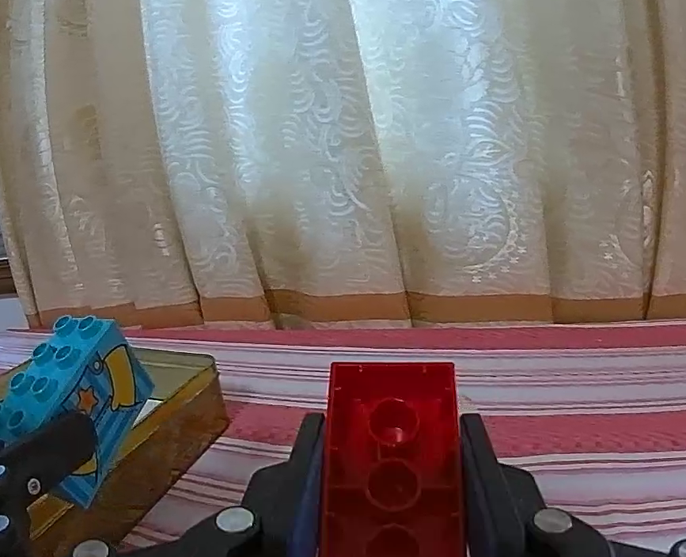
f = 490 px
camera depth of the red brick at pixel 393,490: 96 millimetres
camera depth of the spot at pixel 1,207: 591 millimetres
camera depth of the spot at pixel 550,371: 378 millimetres
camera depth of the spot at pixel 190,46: 467 millimetres
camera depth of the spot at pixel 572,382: 354 millimetres
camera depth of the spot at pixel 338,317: 529 millimetres
